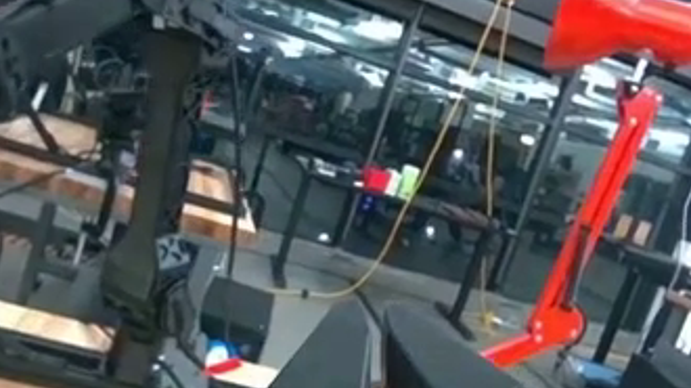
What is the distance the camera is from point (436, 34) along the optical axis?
186.71 inches

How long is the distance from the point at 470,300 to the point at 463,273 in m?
0.199

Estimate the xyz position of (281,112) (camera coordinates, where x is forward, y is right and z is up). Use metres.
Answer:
(4.667, -0.439, 0.555)

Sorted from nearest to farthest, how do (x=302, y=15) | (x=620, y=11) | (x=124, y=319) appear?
1. (x=620, y=11)
2. (x=124, y=319)
3. (x=302, y=15)

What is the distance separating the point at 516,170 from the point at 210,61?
14.723ft

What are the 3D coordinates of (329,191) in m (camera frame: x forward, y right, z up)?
(4.739, -0.113, 0.013)

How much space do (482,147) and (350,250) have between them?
1.178m

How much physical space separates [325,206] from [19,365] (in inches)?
161.42

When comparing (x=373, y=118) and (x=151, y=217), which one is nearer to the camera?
(x=151, y=217)

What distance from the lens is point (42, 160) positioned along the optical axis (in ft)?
5.526

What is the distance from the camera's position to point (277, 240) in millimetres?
4751

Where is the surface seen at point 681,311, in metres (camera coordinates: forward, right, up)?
(3.582, 1.750, -0.613)

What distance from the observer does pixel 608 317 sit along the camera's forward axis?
443.8cm

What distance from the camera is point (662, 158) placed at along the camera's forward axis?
15.934 ft

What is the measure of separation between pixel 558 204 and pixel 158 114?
4.620 meters

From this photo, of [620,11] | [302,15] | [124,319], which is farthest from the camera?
[302,15]

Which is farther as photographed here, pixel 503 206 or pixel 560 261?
pixel 503 206

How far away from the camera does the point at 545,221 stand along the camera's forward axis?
493.2 cm

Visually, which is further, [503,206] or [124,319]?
[503,206]

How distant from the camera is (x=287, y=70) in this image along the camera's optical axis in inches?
183.40

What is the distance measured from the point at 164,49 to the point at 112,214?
1108 mm

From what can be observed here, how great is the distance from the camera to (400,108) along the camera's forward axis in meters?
4.774

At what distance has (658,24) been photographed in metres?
0.613
